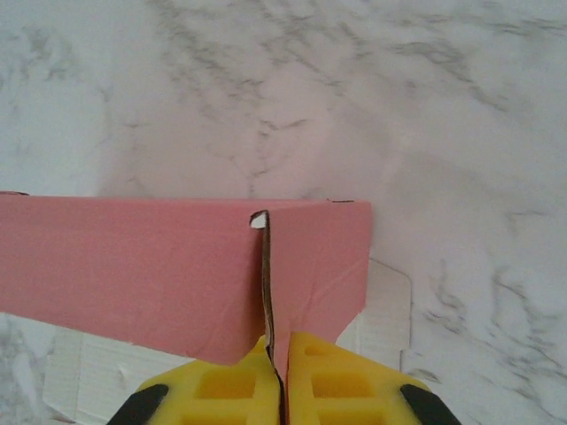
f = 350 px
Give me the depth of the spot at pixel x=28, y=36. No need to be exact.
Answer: About 302 millimetres
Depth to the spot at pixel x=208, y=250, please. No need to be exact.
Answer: About 64 millimetres
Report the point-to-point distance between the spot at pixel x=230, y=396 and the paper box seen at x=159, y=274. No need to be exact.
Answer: About 29 millimetres
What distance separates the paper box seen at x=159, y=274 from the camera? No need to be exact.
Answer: About 68 millimetres
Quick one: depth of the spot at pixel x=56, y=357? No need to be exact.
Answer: About 251 millimetres
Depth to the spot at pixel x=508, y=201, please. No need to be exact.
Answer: About 163 millimetres
